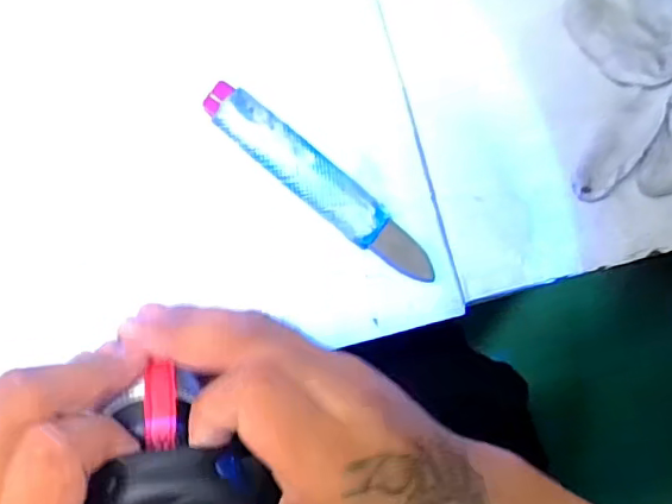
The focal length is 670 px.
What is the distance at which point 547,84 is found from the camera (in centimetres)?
44.3

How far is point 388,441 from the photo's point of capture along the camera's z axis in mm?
241

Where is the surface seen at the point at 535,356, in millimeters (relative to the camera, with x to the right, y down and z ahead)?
(339, 190, 1224)

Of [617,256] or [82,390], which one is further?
[617,256]

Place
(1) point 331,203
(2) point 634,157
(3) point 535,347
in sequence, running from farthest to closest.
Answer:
(3) point 535,347
(2) point 634,157
(1) point 331,203

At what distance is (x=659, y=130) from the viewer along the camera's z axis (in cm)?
43.7

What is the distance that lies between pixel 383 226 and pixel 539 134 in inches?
4.63

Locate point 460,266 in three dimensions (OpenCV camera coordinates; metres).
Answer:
(0.071, 0.011, 0.417)

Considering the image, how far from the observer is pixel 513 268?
0.42 m

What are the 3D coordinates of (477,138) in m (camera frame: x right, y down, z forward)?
(0.081, -0.065, 0.432)

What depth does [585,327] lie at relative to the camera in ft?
3.92

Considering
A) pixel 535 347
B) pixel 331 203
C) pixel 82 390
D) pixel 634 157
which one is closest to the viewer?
pixel 82 390

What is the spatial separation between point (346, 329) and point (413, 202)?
8.5 centimetres

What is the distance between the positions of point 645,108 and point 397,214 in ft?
0.51

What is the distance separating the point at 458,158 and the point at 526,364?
880mm

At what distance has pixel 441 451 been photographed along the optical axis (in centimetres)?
26.8

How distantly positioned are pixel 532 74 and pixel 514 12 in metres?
0.04

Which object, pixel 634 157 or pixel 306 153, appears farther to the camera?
pixel 634 157

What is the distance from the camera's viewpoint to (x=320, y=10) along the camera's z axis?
1.380 ft

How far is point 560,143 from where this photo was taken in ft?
1.44

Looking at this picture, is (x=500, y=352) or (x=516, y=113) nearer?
(x=516, y=113)

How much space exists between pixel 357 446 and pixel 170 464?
71 millimetres

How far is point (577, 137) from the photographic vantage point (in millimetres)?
437
